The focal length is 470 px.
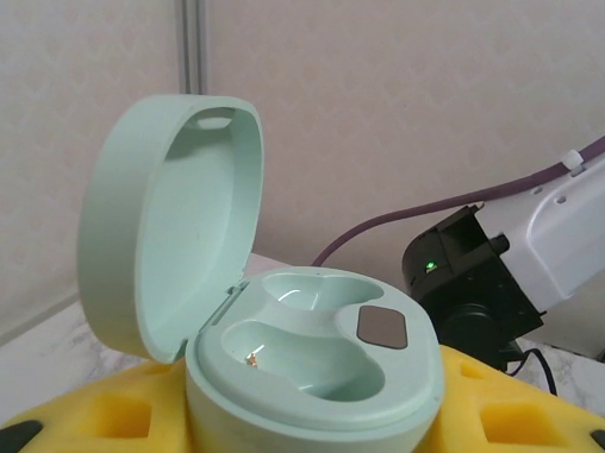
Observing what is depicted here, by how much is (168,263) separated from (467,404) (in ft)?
0.174

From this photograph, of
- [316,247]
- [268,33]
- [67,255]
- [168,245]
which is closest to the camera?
[168,245]

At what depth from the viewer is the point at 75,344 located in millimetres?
582

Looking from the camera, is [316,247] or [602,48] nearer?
[602,48]

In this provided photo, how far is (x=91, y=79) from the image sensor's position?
2.073ft

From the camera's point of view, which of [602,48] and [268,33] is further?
[268,33]

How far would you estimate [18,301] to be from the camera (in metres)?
0.624

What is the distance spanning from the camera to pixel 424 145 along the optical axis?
2.227 ft

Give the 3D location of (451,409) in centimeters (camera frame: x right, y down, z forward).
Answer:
(2.1, 2.6, 6.4)

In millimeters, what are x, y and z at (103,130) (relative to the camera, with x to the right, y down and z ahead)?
(-287, -139, 673)

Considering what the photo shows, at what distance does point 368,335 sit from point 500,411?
2.2 centimetres

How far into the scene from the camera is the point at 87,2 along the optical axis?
23.49 inches

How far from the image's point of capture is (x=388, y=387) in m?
0.063

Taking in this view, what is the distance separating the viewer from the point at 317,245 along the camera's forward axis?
83.2cm

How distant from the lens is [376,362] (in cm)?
6.9

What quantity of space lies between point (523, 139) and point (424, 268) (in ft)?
1.406

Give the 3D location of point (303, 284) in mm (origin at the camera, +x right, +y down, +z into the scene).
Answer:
(0, 13, 101)

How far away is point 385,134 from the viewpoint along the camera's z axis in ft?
2.297

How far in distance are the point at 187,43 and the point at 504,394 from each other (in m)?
0.799

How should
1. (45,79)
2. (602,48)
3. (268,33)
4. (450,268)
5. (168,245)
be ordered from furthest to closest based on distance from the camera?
(268,33), (45,79), (602,48), (450,268), (168,245)

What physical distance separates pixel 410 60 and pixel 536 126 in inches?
7.53

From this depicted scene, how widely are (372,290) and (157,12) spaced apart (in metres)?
0.735

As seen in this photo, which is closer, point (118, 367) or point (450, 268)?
point (450, 268)
